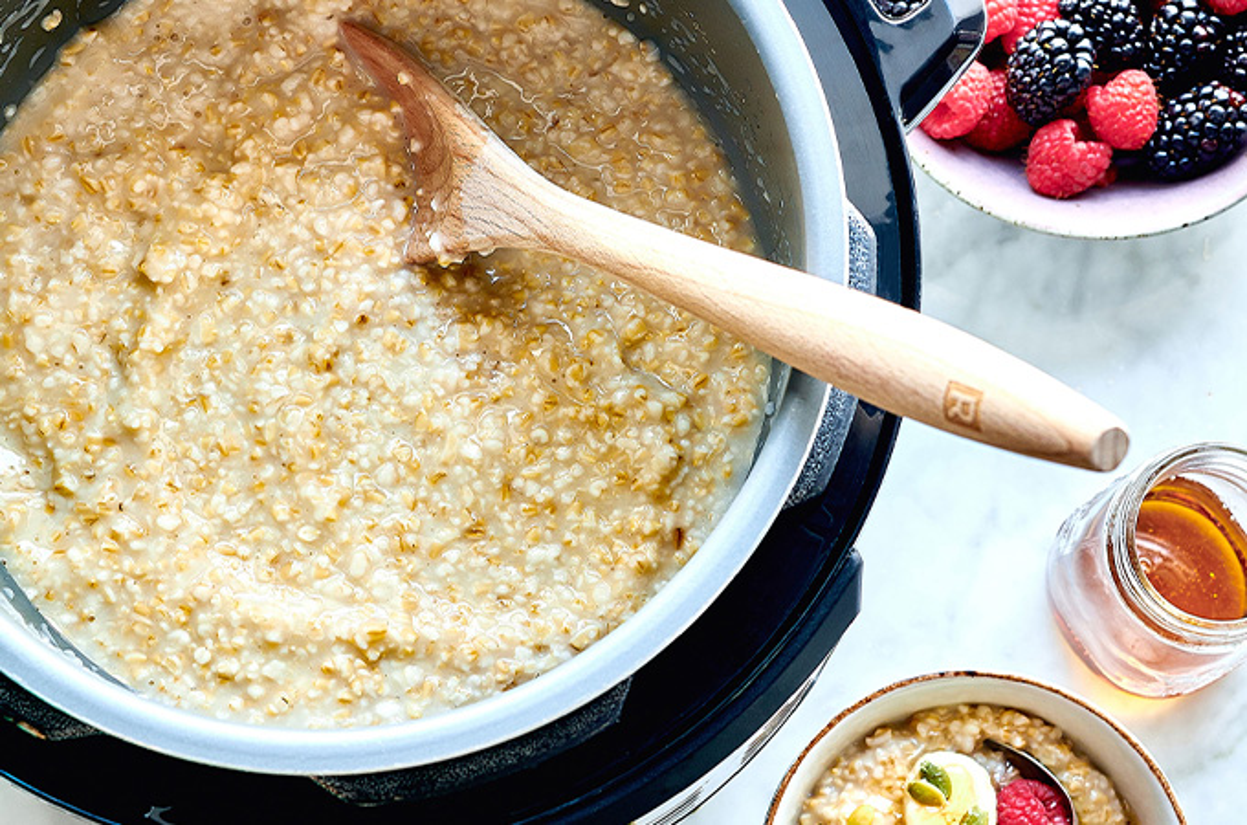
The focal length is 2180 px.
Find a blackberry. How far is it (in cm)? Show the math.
Position in the image: (1049, 70)
Edges: (1022, 118), (1075, 24)
Size in the image = √((1075 − 1022)² + (118 − 24)²) = 108 px
Actual size ≈ 3.6 cm
Distance = focal length × actual size ÷ size in the image = 2180 × 3.6 ÷ 108 = 72.7 cm
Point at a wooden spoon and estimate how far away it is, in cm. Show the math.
Position in the image: (727, 286)
Edges: (342, 33), (1117, 457)
Size in the image = √((1117 − 342)² + (457 − 33)²) = 883 px
Actual size ≈ 22.6 cm
Distance = focal length × actual size ÷ size in the image = 2180 × 22.6 ÷ 883 = 55.8 cm
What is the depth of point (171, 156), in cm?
67.9
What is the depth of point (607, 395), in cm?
66.3
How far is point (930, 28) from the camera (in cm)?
63.0
